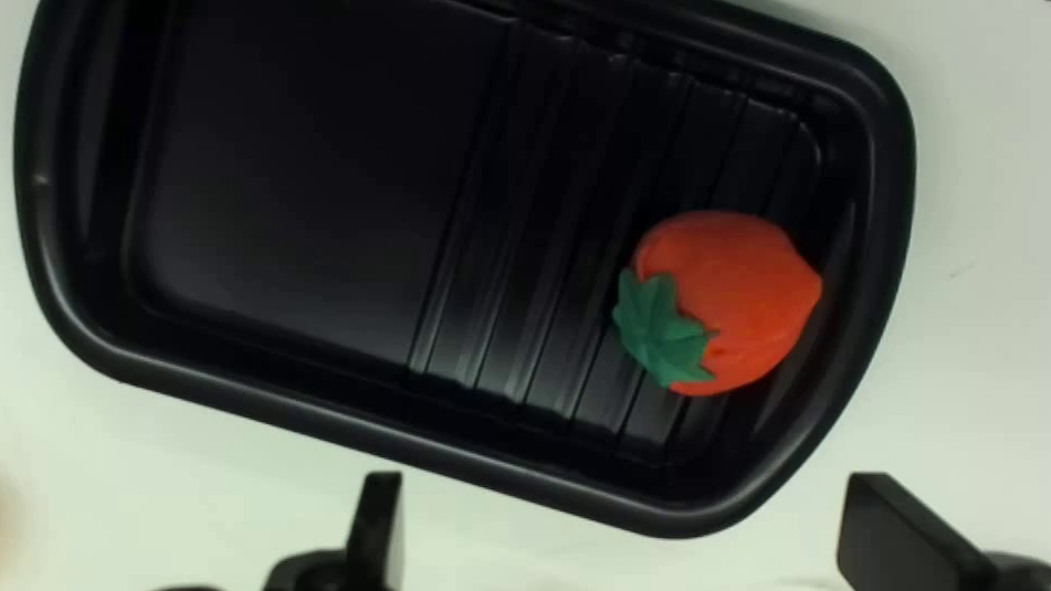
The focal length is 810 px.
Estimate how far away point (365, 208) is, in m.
0.259
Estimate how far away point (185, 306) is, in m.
0.268
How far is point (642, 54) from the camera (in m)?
0.240
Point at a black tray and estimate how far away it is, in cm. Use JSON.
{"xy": [349, 183], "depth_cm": 25.7}
